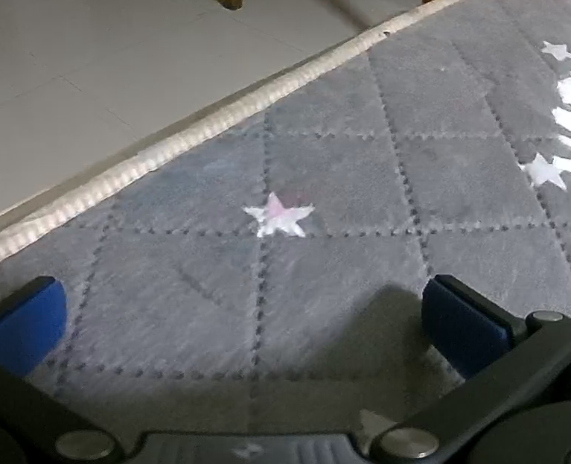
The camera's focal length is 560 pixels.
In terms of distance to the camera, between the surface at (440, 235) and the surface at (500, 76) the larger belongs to the surface at (500, 76).
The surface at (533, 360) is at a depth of 3.3in.
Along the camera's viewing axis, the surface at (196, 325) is 5.9in out.
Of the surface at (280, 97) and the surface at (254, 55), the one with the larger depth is the surface at (254, 55).
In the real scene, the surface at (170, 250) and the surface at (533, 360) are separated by 4.5in, point to point.
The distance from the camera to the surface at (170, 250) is 6.6in.
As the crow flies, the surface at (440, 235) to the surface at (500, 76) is 4.8in.
